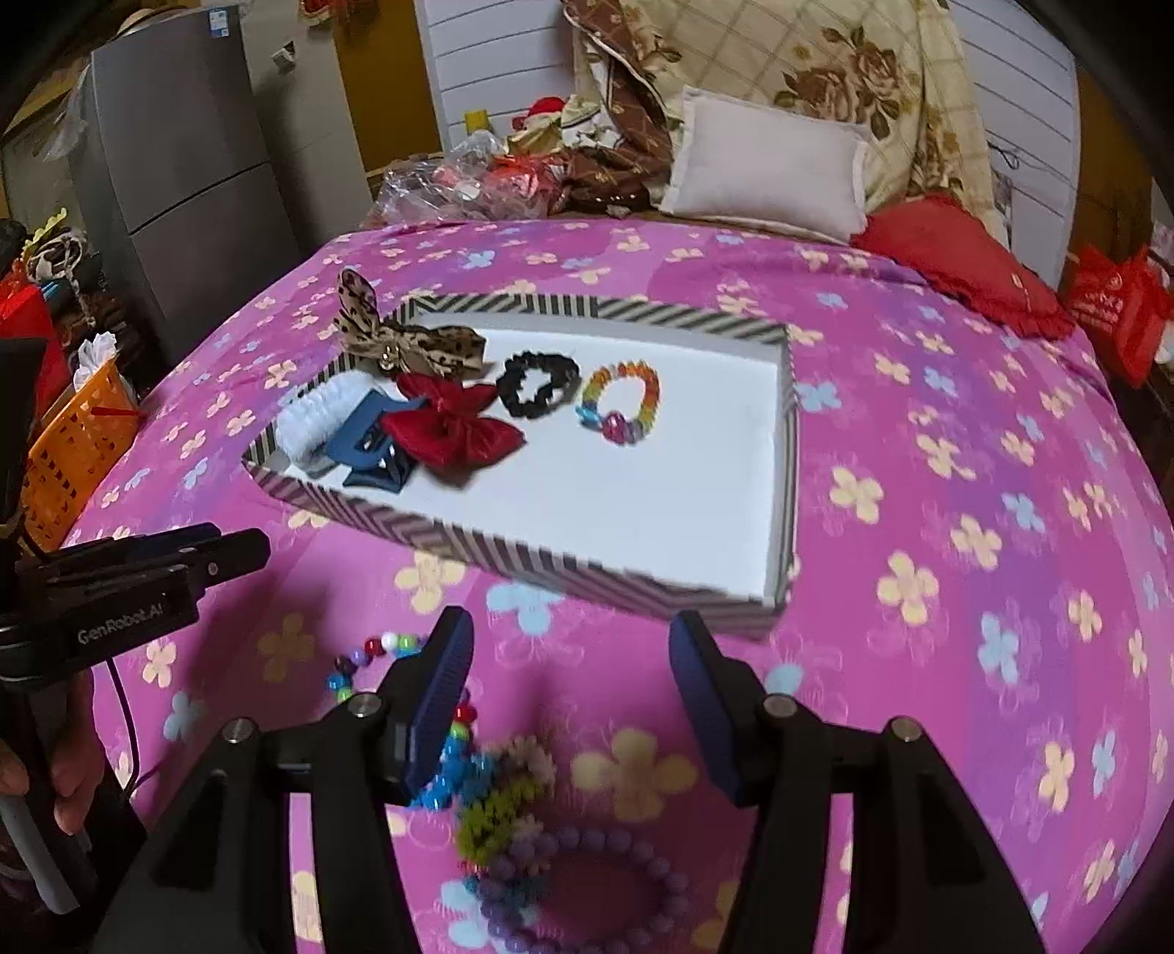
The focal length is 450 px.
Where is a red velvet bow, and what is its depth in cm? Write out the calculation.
Location: (446, 435)
Opposite edges: (381, 415), (524, 435)
Size in pixels = sqrt((524 - 381)^2 + (435 - 415)^2) = 144 px
Physical size: about 8.4 cm
Depth = focal length * physical size / size in pixels = 450 * 8.4 / 144 = 26.2 cm
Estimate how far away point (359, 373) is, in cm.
28.7
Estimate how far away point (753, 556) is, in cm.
20.1
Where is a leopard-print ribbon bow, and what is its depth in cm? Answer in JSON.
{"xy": [454, 349], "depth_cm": 32.0}
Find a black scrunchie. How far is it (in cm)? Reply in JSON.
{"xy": [564, 372], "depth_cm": 28.1}
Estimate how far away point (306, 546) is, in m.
0.240
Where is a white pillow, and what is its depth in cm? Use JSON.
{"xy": [752, 164], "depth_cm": 62.2}
